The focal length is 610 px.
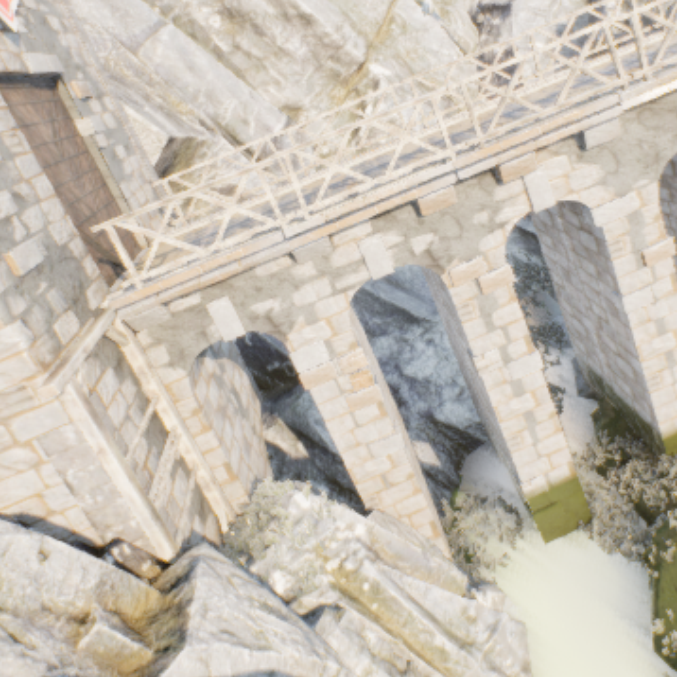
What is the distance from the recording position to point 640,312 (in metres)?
11.2

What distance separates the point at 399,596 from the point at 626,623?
412 centimetres

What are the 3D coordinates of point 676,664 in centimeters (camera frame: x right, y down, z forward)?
(536, 500, 1023)

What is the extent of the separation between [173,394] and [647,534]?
9.41m

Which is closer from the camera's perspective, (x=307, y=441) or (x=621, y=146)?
(x=621, y=146)

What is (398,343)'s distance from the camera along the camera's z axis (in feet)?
56.9

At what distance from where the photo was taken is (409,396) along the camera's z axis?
54.4 feet

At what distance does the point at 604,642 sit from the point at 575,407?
6.03 metres

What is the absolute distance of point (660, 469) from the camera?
1279 centimetres

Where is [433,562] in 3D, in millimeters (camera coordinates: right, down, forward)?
(1780, 3900, 11728)

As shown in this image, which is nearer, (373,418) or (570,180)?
(570,180)

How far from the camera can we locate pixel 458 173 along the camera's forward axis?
9.55 m

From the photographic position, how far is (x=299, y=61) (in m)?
23.2

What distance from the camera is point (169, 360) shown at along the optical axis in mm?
10869

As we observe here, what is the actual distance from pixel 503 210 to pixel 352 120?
15290 millimetres

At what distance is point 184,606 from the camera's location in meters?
8.22

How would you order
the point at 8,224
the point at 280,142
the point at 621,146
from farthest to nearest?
the point at 280,142 > the point at 621,146 > the point at 8,224

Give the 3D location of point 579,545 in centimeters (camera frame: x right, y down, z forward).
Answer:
(493, 405, 1287)

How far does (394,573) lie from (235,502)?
3.20 m

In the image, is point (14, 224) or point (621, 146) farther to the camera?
point (621, 146)

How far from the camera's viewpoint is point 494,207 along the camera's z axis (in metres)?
10.1

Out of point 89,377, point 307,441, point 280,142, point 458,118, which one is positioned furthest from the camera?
point 280,142

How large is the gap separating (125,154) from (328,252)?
22.4ft
